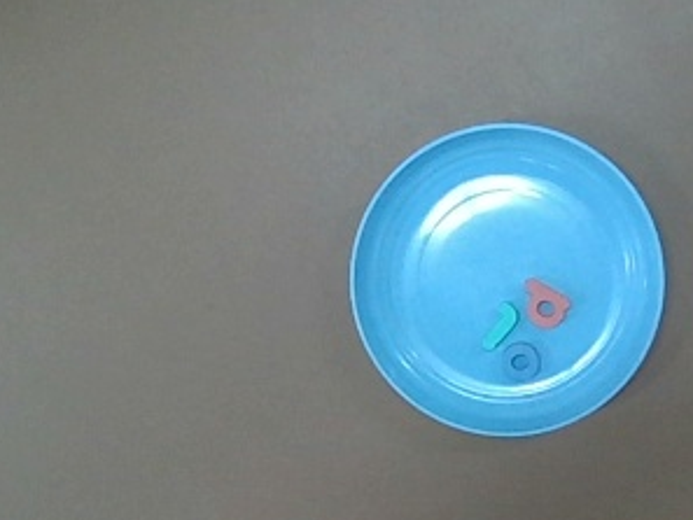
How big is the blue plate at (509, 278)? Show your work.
Physical size: about 19.8 cm
Edges: (351, 279), (663, 279)
Apparent size = 663 - 351 = 312 px
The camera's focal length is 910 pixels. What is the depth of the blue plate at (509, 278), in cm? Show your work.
Depth = focal length * physical size / apparent size = 910 * 19.8 / 312 = 57.8 cm
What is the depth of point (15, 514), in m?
0.65
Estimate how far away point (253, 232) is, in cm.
60.3
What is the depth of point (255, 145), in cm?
59.4
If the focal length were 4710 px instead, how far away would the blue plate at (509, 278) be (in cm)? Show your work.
Depth = focal length * physical size / apparent size = 4710 * 19.8 / 312 = 298.9 cm
